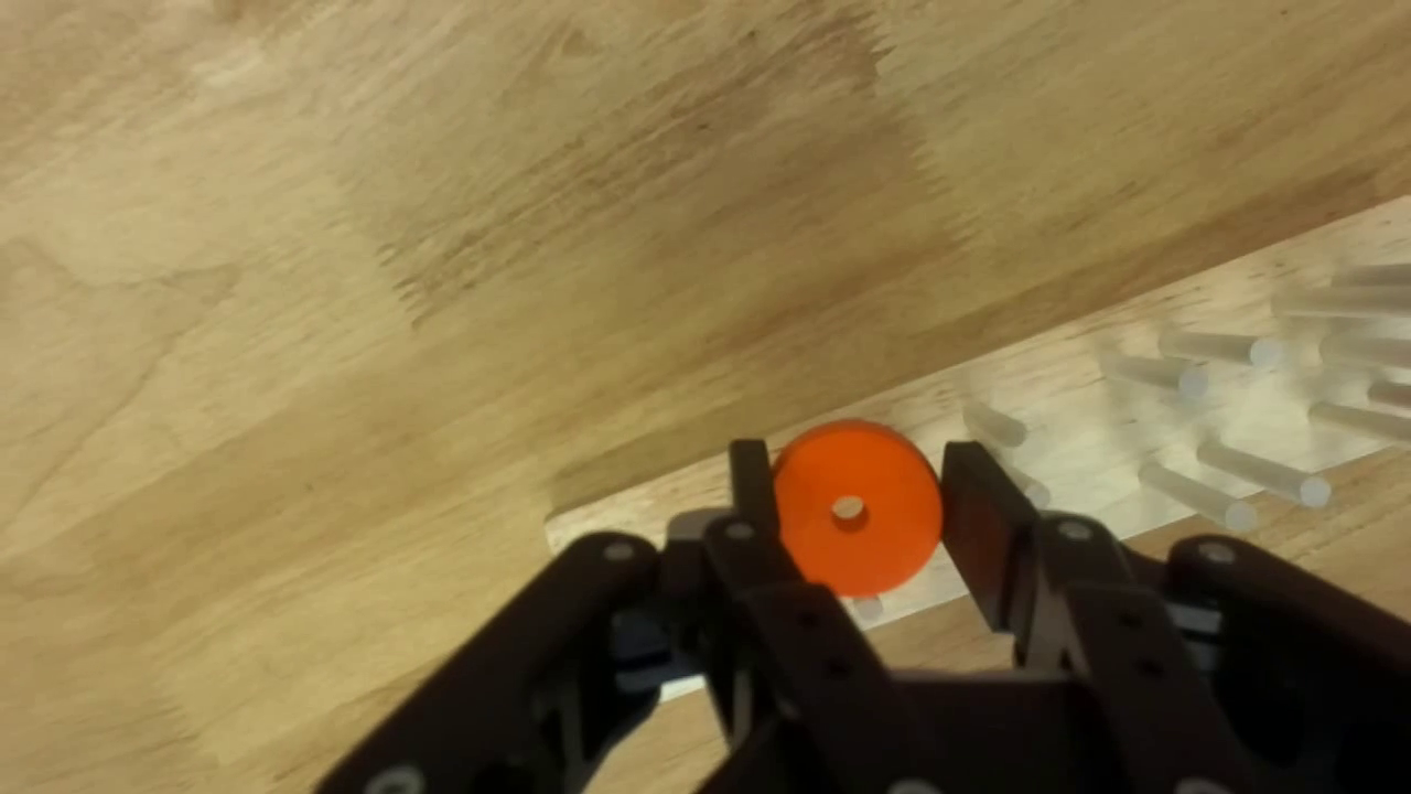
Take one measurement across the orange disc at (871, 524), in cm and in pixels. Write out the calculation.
Real size ≈ 3.7 cm
Opposite edges: (798, 436), (915, 576)
Size in pixels = √((915 − 798)² + (576 − 436)²) = 182 px
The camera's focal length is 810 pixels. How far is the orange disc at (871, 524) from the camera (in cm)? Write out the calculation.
Distance from the camera = focal length × real size ÷ size in pixels = 810 × 3.7 ÷ 182 = 16.5 cm
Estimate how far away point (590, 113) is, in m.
0.199
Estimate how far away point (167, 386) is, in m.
0.212
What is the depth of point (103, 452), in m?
0.215
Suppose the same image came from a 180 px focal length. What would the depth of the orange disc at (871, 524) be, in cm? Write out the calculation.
Distance from the camera = focal length × real size ÷ size in pixels = 180 × 3.7 ÷ 182 = 3.7 cm
